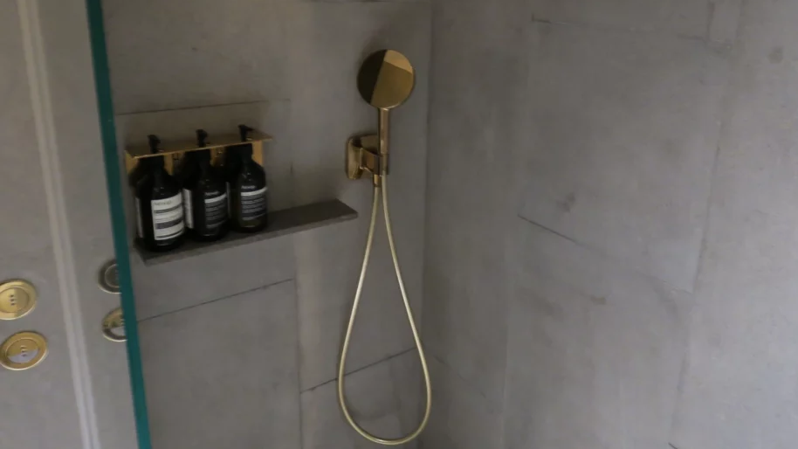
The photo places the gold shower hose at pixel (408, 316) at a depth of 1.8 meters.
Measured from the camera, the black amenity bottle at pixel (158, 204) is 1.3 meters away.
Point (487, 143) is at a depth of 1.6 meters.
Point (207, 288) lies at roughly 1.5 meters from the camera.
